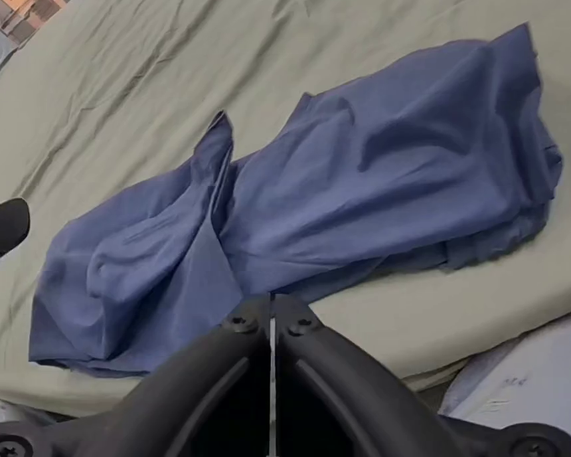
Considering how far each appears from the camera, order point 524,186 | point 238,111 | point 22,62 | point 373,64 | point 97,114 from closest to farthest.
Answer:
1. point 524,186
2. point 373,64
3. point 238,111
4. point 97,114
5. point 22,62

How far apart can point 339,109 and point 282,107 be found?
0.304ft

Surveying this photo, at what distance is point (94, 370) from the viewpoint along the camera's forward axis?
0.29m

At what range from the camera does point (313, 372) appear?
80 mm

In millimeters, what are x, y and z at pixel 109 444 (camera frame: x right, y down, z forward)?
(-30, 40, 56)

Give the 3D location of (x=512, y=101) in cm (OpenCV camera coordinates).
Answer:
(11.4, -5.7, 15.9)

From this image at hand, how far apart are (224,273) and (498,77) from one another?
0.621ft

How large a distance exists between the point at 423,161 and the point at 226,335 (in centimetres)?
13.8

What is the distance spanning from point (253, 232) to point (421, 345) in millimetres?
118

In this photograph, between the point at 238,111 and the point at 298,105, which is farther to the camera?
the point at 238,111

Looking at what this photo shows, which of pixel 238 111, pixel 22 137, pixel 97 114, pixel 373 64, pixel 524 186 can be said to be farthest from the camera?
pixel 22 137

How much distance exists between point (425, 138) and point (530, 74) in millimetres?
64

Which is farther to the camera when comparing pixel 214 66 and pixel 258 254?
pixel 214 66

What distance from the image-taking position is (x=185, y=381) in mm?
73

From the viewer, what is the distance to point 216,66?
0.37 meters

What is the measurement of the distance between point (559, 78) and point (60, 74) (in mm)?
798

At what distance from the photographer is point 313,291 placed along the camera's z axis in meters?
0.23

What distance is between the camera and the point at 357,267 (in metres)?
0.21

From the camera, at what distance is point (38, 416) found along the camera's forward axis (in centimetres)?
39.3

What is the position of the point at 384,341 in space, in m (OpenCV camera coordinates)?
(0.054, 0.063, 0.201)

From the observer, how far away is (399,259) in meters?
0.21

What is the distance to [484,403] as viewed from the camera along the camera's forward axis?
19.9 centimetres
